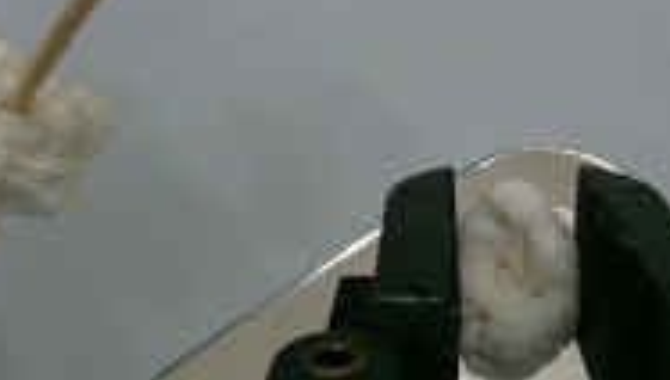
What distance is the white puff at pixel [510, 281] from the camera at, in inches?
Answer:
About 3.6 in
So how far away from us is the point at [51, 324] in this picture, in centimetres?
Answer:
About 23.4 cm
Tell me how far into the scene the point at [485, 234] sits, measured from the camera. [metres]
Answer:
About 0.096 m
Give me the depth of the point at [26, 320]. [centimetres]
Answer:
About 23.7 cm
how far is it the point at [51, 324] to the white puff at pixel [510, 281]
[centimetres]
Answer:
About 17.6 cm
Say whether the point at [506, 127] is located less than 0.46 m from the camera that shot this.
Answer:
Yes
